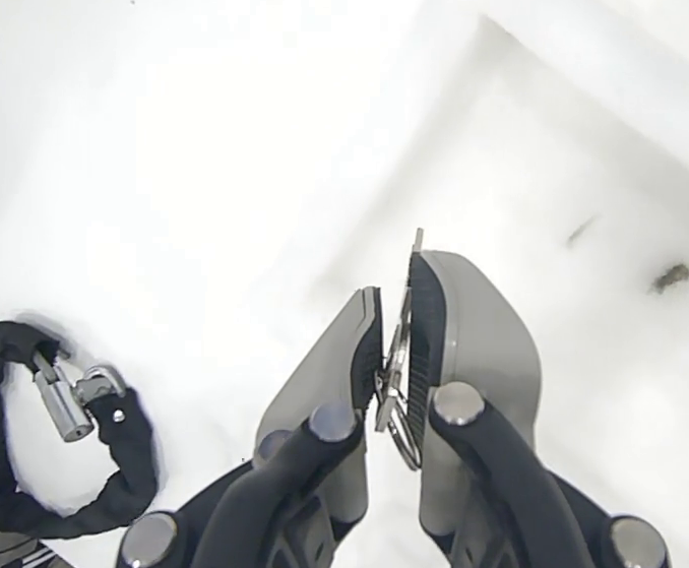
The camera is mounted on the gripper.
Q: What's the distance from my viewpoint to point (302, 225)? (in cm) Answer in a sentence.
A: Relative to the camera, point (302, 225) sits at a depth of 23.7 centimetres.
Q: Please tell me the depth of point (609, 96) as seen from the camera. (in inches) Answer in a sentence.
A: The camera is separated from point (609, 96) by 6.2 inches.
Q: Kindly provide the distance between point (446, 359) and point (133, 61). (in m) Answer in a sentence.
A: The Euclidean distance from point (446, 359) to point (133, 61) measures 0.227 metres.
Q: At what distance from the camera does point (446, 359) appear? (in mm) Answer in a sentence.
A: The camera is separated from point (446, 359) by 96 millimetres.
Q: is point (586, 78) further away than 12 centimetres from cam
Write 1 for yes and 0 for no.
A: 1
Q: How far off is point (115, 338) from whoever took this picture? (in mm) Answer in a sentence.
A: The distance from the camera to point (115, 338) is 324 millimetres.
